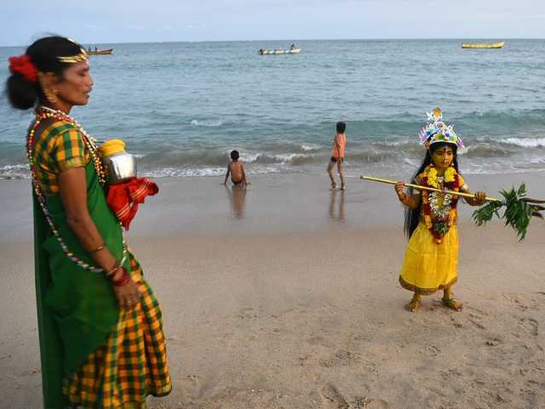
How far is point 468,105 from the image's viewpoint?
932 inches

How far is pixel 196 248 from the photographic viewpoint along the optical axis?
251 inches

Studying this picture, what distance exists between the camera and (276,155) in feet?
45.6

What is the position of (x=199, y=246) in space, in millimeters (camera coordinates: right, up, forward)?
(-905, -516, 6480)

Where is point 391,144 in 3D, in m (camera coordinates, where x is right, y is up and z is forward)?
(3.47, 1.74, 15.22)

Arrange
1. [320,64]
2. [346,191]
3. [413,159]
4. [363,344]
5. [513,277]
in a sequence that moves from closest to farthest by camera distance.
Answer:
[363,344] < [513,277] < [346,191] < [413,159] < [320,64]

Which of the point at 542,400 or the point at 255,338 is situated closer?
the point at 542,400

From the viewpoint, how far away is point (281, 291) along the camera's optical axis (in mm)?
5085

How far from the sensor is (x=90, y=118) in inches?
838

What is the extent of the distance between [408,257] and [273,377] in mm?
1713

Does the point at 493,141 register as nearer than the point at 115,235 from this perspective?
No

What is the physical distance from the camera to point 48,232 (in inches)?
93.7

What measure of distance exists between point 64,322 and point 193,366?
1536 millimetres

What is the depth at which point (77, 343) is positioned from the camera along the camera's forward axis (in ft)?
7.92

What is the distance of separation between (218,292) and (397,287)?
1756mm

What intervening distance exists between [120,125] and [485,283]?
16755mm

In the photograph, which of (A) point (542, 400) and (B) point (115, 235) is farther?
(A) point (542, 400)

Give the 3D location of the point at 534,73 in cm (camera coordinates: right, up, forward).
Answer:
(2064, 1032, 4104)

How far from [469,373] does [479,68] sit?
48796mm

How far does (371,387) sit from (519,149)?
13.1m

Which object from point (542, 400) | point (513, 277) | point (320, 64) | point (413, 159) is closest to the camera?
point (542, 400)

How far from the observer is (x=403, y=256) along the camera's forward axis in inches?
238

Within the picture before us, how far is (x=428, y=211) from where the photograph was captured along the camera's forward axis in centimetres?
444
